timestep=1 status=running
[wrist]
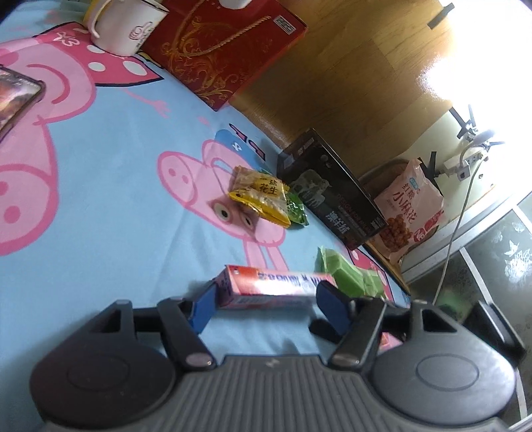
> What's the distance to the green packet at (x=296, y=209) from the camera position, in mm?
approx. 302 mm
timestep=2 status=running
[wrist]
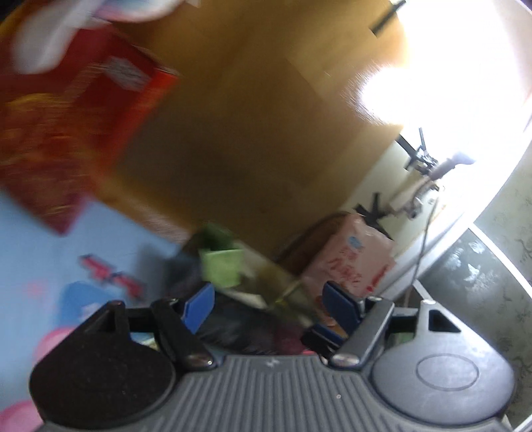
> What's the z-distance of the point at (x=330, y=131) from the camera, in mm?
approx. 357 mm
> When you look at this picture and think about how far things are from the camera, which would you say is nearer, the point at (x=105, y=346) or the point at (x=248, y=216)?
the point at (x=105, y=346)
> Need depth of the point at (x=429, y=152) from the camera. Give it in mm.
approx. 468 mm
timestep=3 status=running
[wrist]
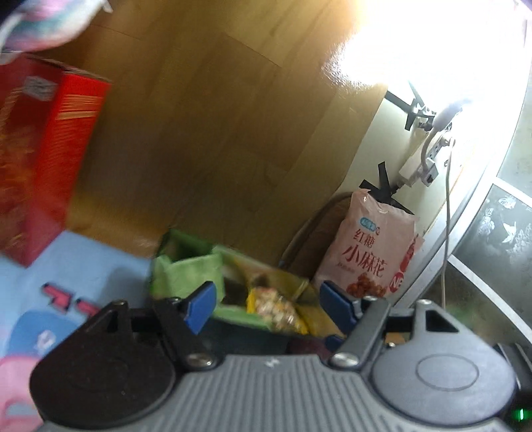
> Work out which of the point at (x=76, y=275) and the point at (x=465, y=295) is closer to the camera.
the point at (x=76, y=275)
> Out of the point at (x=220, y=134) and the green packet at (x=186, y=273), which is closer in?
the green packet at (x=186, y=273)
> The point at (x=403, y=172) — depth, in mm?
approx. 422 mm
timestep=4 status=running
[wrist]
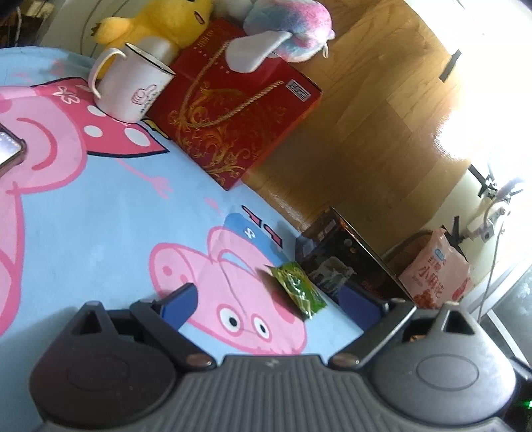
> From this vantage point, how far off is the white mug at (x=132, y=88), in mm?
approx. 217 mm
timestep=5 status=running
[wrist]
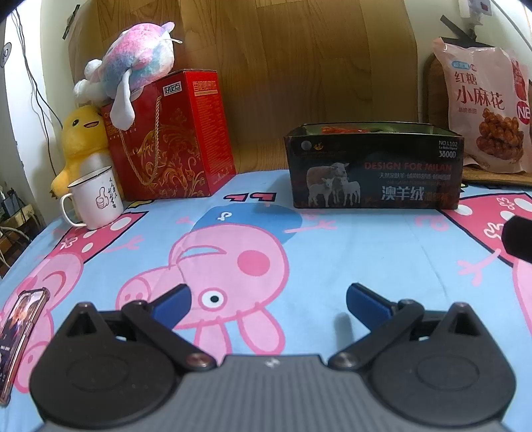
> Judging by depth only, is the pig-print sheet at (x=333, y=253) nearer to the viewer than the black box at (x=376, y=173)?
yep
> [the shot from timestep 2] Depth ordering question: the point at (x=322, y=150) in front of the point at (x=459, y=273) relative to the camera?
yep
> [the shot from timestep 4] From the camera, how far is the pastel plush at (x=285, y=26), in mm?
approx. 241 mm
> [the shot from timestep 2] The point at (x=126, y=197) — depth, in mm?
approx. 310 mm
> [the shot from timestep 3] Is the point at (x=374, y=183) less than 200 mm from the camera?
nope
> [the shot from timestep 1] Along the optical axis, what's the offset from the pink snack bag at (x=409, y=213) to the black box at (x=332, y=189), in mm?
approx. -184 mm
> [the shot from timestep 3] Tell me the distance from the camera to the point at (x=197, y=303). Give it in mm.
approx. 107 mm
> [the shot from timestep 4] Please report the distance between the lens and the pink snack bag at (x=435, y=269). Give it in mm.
approx. 464 mm
